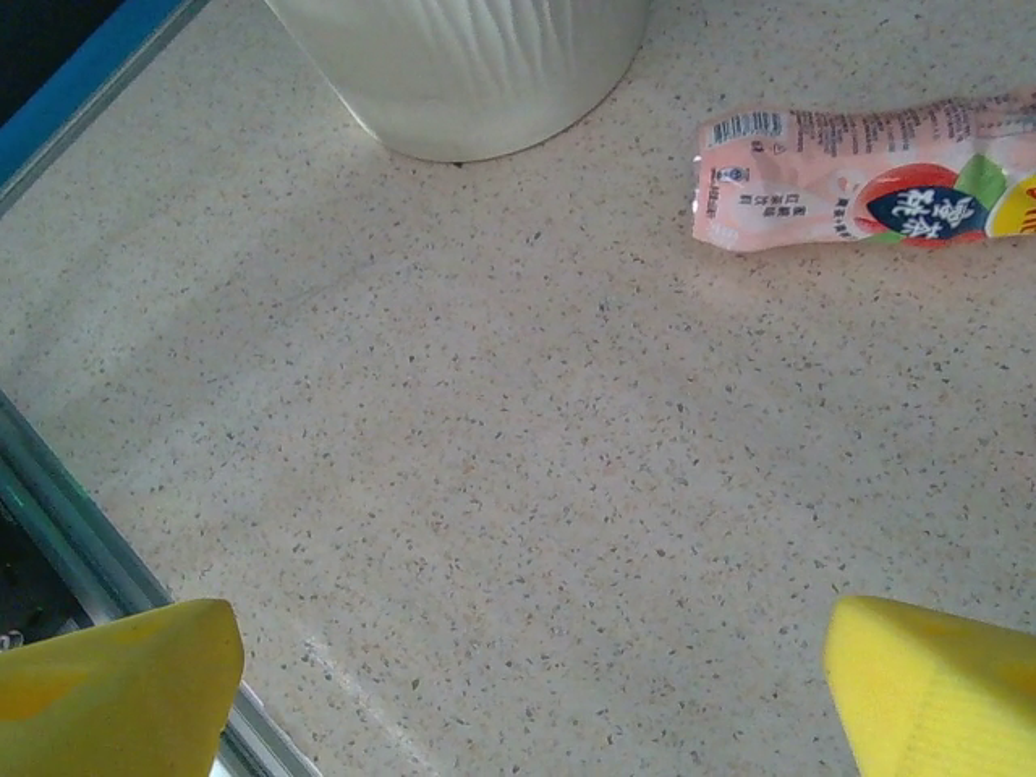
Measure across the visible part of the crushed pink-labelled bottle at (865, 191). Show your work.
Actual span: about 5.6 cm
Edge pixels: (860, 115), (869, 236)
Apparent span = sqrt((869 - 860)^2 + (236 - 115)^2) = 121 px
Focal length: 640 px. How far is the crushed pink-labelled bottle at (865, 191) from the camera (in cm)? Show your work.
Depth = focal length * actual span / apparent span = 640 * 5.6 / 121 = 29.6 cm
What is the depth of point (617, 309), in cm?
35.3
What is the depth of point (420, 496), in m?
0.344
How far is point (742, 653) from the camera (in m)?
0.284
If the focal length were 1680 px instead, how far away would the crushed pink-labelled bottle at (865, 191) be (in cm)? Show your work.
Depth = focal length * actual span / apparent span = 1680 * 5.6 / 121 = 77.8 cm
